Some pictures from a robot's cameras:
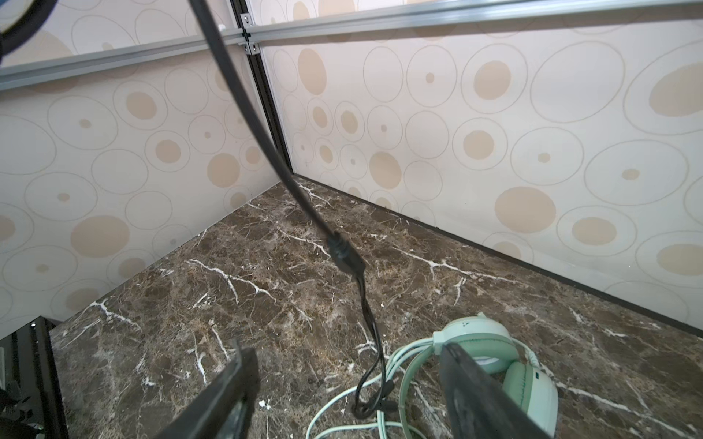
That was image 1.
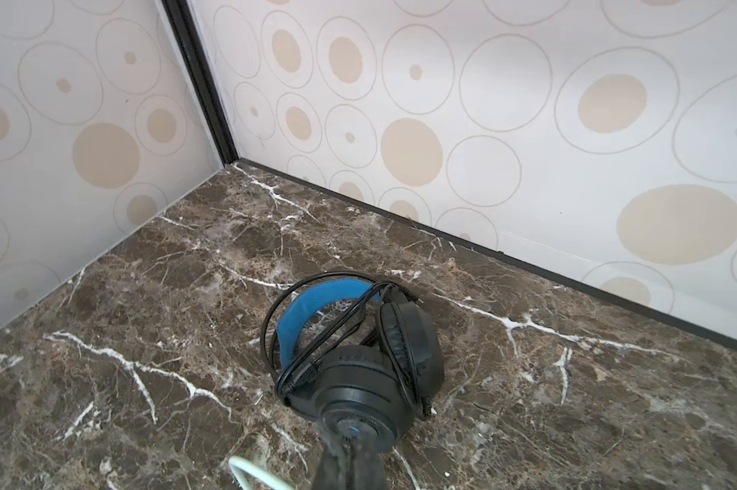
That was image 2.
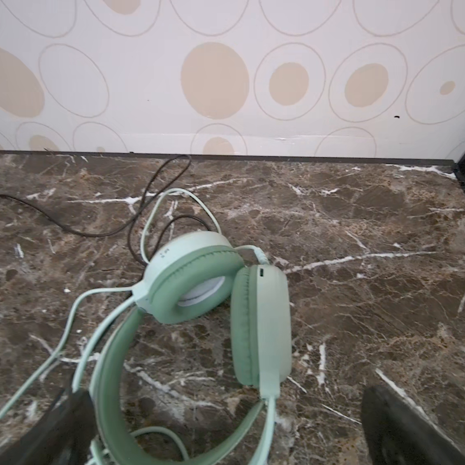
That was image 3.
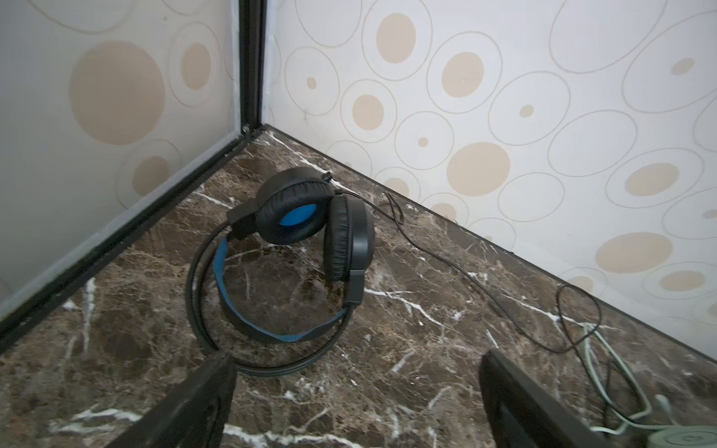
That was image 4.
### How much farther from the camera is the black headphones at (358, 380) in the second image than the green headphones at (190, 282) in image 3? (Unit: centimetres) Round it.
5 cm.

